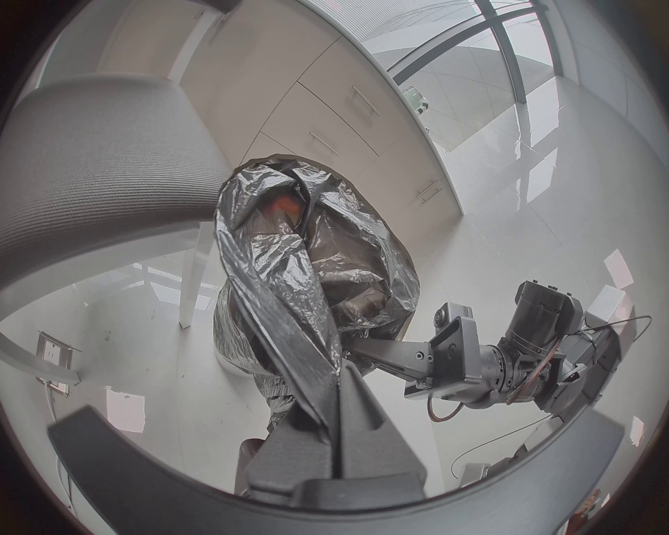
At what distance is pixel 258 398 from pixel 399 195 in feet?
3.496

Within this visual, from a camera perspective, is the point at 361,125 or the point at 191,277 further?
the point at 361,125

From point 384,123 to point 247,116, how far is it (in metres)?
0.518

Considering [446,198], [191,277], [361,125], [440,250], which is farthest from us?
[440,250]

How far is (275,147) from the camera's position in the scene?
60.2 cm

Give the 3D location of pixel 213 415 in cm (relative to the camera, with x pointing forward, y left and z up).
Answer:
(30.5, 30.0, -36.3)

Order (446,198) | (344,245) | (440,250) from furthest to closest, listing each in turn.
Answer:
(440,250), (446,198), (344,245)

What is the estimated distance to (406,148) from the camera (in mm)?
681

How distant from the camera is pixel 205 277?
0.497 meters

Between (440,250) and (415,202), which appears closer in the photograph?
(415,202)

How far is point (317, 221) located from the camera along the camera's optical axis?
3.98 inches

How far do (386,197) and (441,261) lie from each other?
24.21 inches

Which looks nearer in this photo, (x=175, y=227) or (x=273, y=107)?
(x=175, y=227)

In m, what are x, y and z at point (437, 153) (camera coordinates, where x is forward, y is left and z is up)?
(0.711, -0.496, 0.556)

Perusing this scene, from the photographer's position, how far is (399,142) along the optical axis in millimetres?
653

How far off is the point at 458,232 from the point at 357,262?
1.313m

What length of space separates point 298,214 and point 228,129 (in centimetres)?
72.6

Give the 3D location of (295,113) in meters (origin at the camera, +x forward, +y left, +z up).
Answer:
(0.509, 0.142, 0.552)

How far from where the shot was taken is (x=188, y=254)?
0.193 m

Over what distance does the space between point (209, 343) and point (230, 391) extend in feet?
0.454

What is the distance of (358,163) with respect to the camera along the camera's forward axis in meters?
0.721

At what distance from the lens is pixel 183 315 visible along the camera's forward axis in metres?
0.322

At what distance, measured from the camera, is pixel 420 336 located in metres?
1.094
